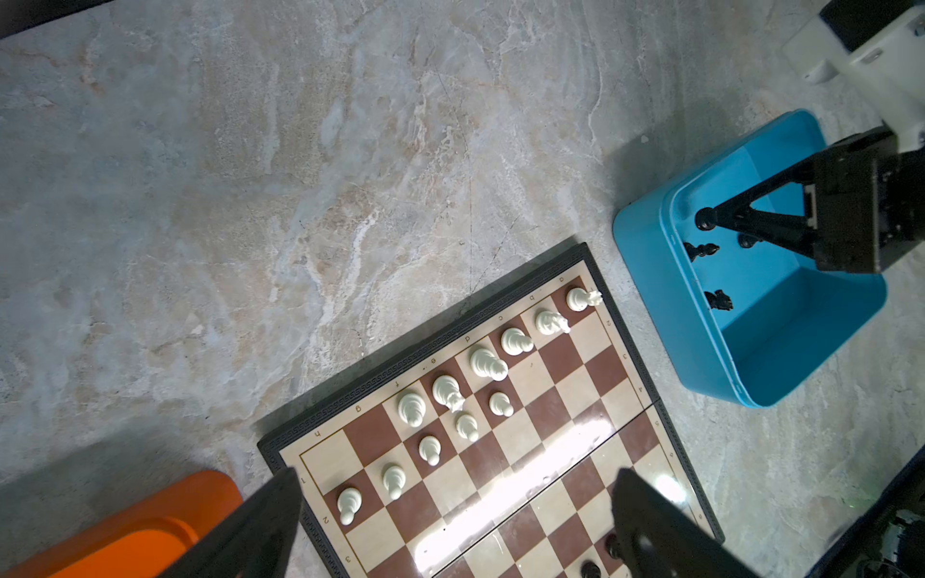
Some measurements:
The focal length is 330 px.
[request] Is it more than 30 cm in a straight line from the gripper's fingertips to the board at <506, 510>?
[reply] No
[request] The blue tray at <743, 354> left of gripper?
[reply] No
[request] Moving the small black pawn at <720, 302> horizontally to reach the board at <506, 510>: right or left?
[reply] Left
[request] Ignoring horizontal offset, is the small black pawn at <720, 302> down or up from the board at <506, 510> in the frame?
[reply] Up
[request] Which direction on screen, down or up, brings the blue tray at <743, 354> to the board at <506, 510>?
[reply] Down
